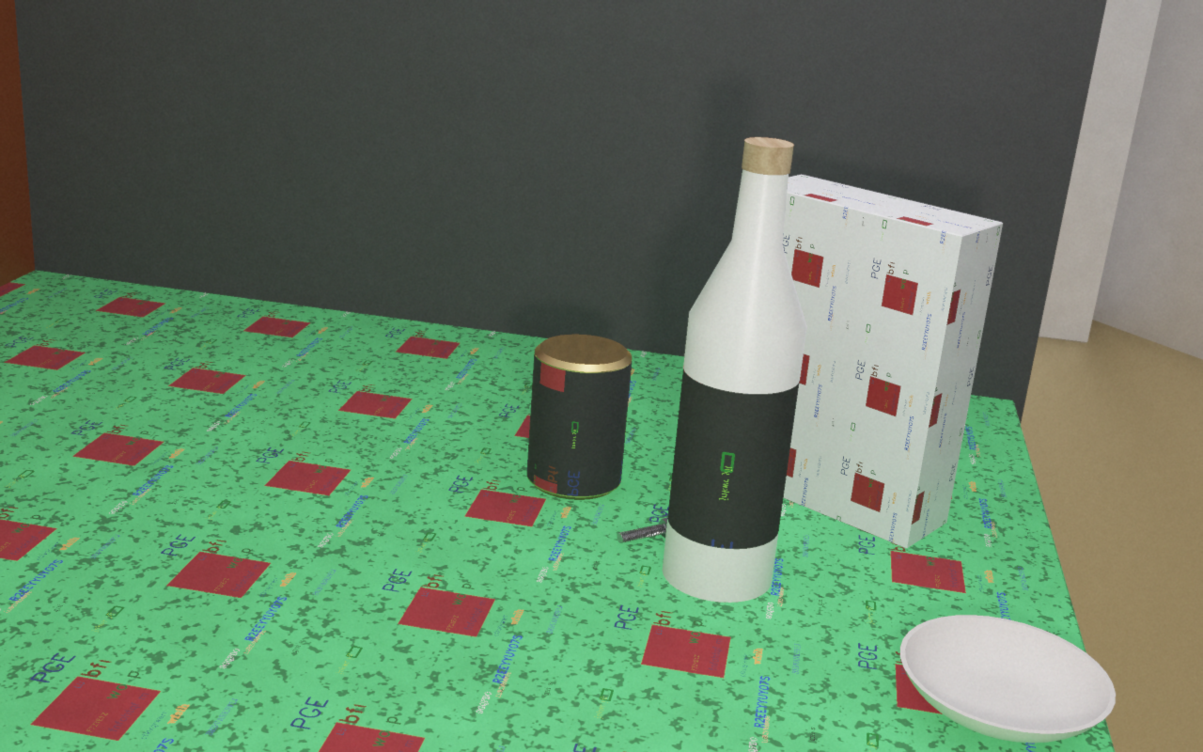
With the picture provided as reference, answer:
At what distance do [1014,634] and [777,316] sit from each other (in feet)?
0.822

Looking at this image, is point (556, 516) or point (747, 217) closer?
point (747, 217)

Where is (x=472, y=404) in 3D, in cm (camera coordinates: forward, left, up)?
(119.1, 11.3, -2.5)

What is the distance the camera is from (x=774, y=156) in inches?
32.34

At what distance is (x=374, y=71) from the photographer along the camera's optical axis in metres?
1.305

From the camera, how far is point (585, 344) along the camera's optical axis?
1033mm

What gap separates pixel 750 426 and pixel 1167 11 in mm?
3032

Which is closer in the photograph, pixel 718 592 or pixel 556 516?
pixel 718 592

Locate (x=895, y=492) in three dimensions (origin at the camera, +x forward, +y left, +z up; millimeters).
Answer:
(993, -215, -85)

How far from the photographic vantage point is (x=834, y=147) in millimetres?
1252

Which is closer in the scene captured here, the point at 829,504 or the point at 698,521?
the point at 698,521

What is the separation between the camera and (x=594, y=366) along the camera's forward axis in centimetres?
99.3

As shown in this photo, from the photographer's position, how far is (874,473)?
1.001 metres

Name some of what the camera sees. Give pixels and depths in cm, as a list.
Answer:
- bottle (738,399): 85.3 cm
- bolt (643,532): 97.2 cm

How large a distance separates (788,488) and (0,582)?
563 mm

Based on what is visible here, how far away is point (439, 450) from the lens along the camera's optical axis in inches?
43.15

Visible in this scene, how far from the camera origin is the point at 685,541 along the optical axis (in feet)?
2.959

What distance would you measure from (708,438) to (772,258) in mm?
122
